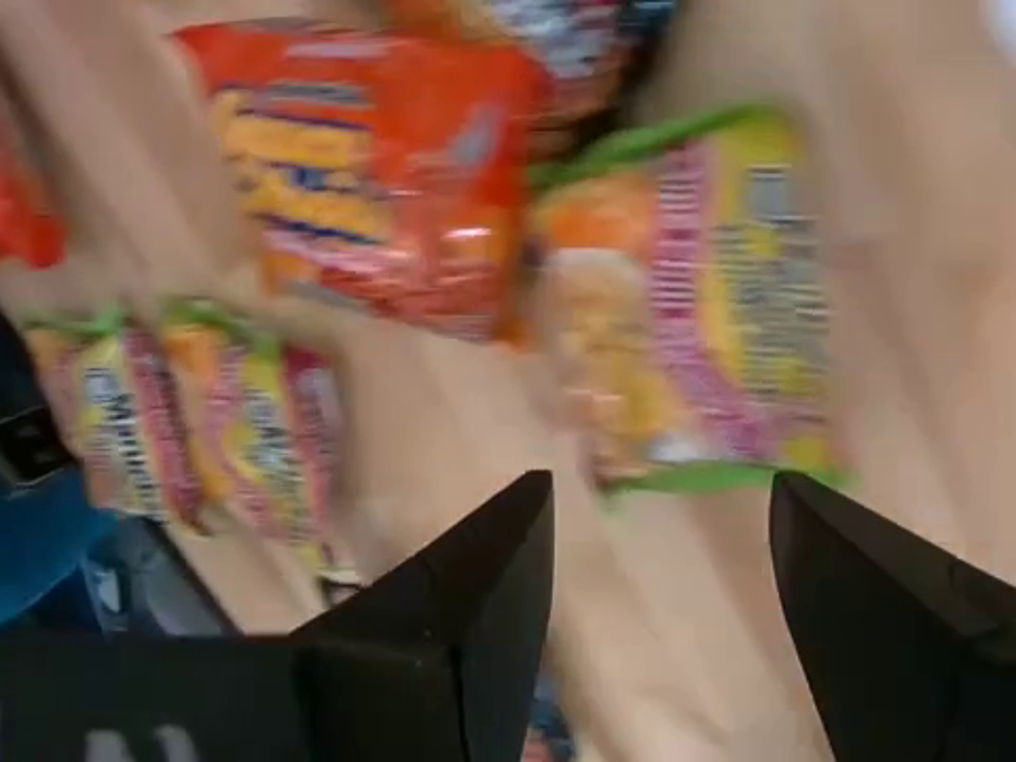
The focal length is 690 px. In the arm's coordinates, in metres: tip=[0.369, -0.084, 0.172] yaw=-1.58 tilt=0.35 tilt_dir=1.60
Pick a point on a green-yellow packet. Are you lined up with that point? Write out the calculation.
Green-yellow packet: at (699, 297)
Where the gripper would land: (776, 293)
Error right in the picture ~ -0.027 m
Error up in the picture ~ -0.003 m
Picture right, in the arm's axes = (cos(yaw), sin(yaw)) = (cos(-1.58), sin(-1.58)) = (-0.009, -1.000)
Picture up, in the arm's axes = (-sin(yaw), cos(yaw)) = (1.000, -0.009)
Move = error right * picture right + error up * picture up = -0.027 * (-0.009, -1.000) + (-0.003) * (1.000, -0.009) = (-0.003, 0.027) m
New position = tip + move = (0.369, -0.084) + (-0.003, 0.027) = (0.366, -0.057) m
Distance to move = sqrt((-0.003)**2 + 0.027**2) = 0.027 m
Lined up (within 0.02 m)? 0.027 >= 0.02, so no
